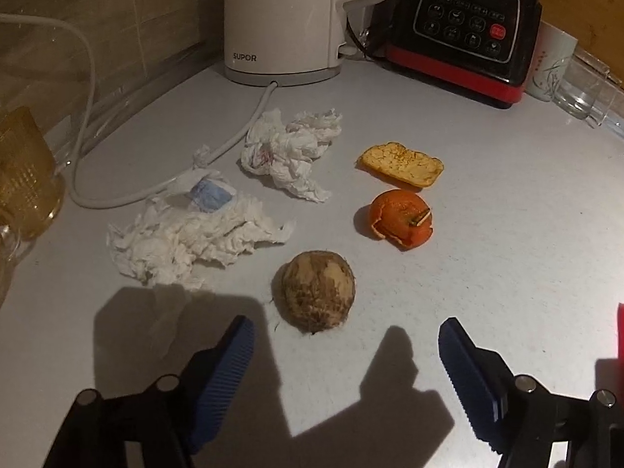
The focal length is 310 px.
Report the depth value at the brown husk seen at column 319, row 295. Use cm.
Close to 12.3 cm.
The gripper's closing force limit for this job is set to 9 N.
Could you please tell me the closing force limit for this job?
The closing force limit is 9 N.
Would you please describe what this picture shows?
An open gripper is over a pale countertop with a round brown object, orange peel, crumpled white tissues and some kitchen appliances and glassware around the edges.
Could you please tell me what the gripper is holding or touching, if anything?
The gripper isn't holding or touching anything.
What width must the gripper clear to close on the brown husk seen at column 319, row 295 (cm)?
3.1 cm or so.
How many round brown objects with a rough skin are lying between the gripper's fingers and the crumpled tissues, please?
There is one.
